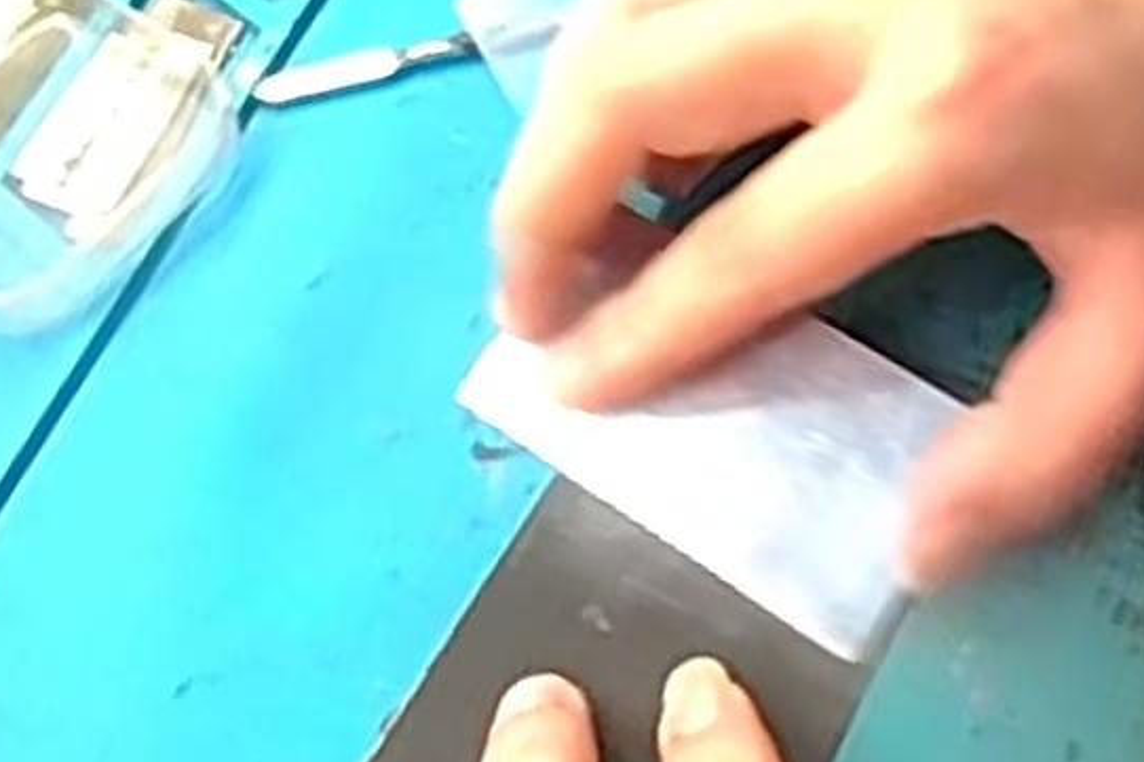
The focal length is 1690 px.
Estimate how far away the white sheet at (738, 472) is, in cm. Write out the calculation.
Edges: (491, 340), (901, 608)
True size ≈ 8.2 cm
Apparent size = √((901 − 491)² + (608 − 340)²) = 490 px
Depth = focal length × true size / apparent size = 1690 × 8.2 / 490 = 28.3 cm
